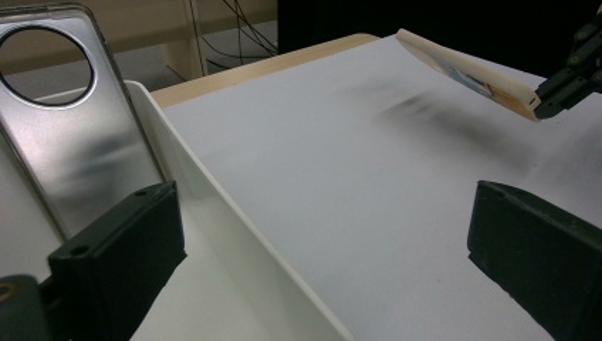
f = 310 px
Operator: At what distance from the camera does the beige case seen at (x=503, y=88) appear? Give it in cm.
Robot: The beige case seen at (x=503, y=88) sits about 27.8 cm away.
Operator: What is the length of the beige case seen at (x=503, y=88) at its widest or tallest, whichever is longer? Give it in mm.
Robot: That's around 158 mm.
